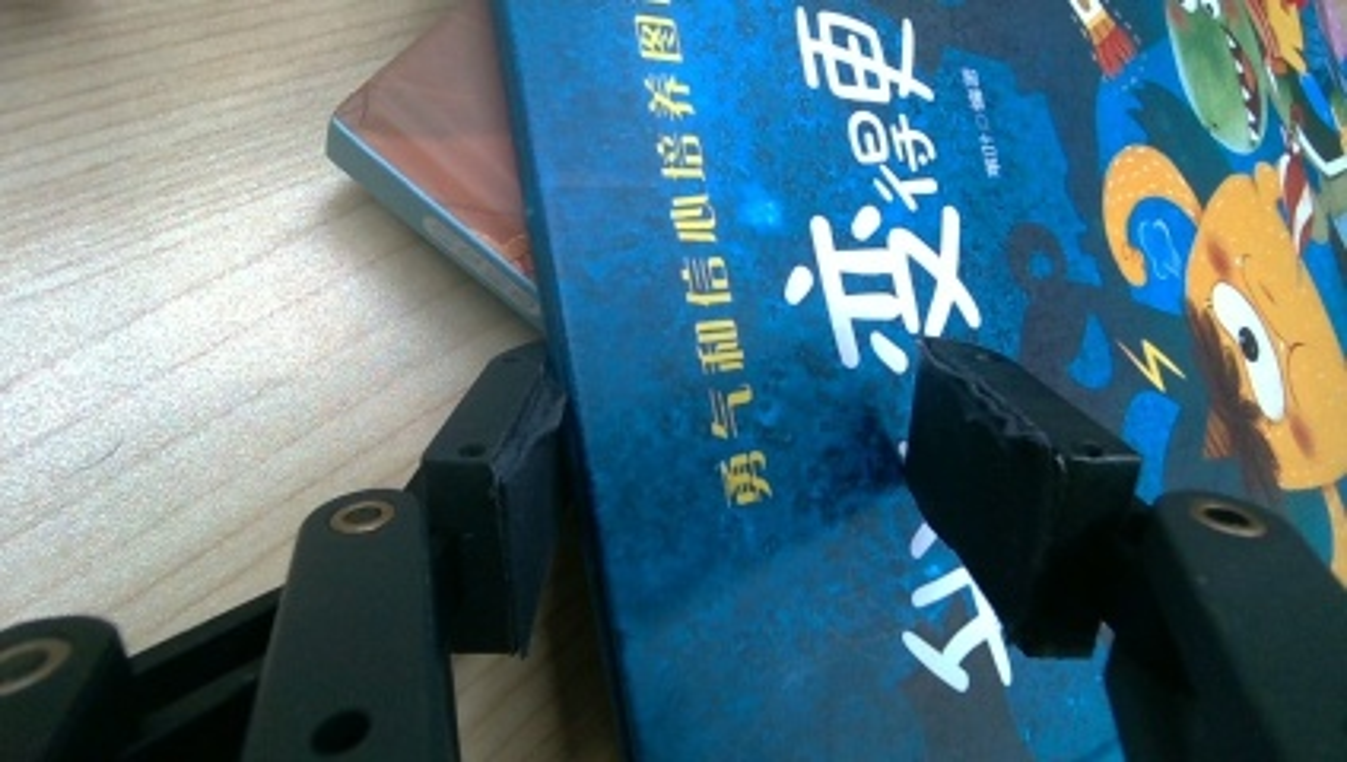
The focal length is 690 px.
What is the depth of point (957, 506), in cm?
8.2
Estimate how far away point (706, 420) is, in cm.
9.4
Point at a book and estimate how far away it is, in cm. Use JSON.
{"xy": [417, 128], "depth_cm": 9.1}
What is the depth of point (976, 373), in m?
0.08
